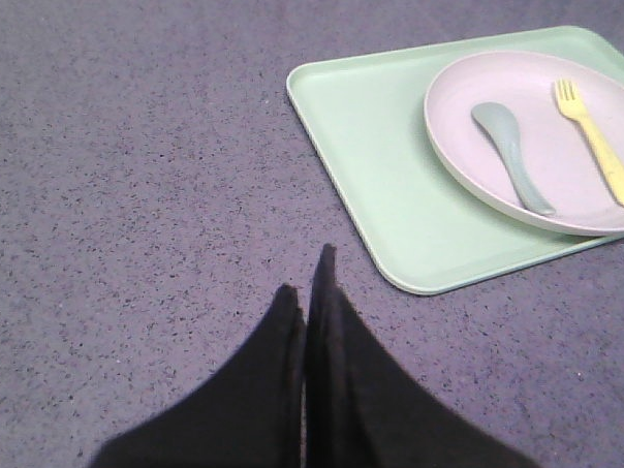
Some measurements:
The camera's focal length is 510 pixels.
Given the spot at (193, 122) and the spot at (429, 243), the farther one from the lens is the spot at (193, 122).
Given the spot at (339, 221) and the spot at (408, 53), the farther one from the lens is the spot at (408, 53).
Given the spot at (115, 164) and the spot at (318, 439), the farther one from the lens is the spot at (115, 164).
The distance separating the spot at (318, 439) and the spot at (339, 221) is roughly 31 centimeters.
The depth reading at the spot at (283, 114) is 46 centimeters.
